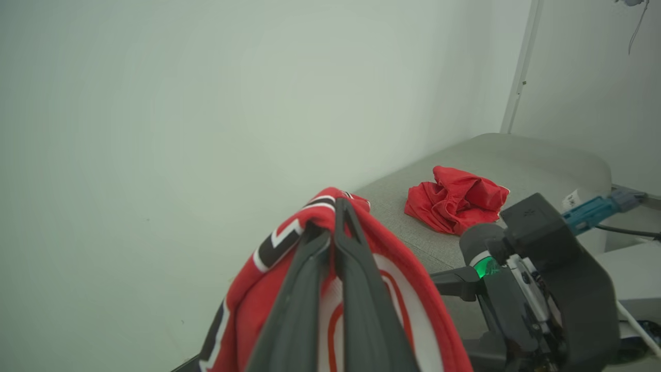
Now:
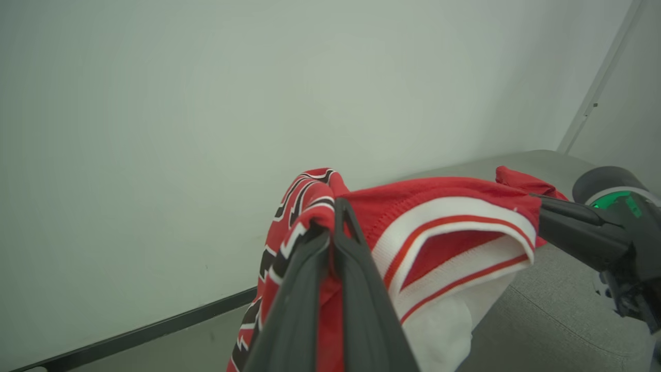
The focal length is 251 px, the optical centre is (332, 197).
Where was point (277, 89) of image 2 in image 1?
[218, 139]
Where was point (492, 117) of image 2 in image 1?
[430, 115]
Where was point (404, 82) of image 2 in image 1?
[339, 105]
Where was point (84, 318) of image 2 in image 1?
out of view
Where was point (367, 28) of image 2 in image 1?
[291, 67]
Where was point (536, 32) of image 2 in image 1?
[450, 34]
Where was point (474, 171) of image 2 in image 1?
[423, 168]
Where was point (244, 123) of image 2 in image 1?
[193, 176]
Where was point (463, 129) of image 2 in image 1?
[406, 132]
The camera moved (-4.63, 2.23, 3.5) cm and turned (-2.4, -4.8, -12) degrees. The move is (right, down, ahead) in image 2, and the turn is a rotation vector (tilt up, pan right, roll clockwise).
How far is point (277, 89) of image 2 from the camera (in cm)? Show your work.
Same point in image 1: (218, 139)
Lens distortion: small
Without the rotation = (218, 139) rotated by (2.4, 4.8, 12) degrees = (256, 110)
Disparity in x = 256 - 277 = -21 px
Pixels from centre = 256 - 332 = -76 px
Depth = (focal length × move right - pixels from centre × move ahead) / disparity = (251 × (-4.63) - (-76) × 3.5) / (-21) = (-1162.13 - (-266)) / (-21) = -896.13 / (-21) = 42.7 cm
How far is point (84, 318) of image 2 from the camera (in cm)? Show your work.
Same point in image 1: out of view, so can't triangulate
Estimated depth ≈ 44.3 cm
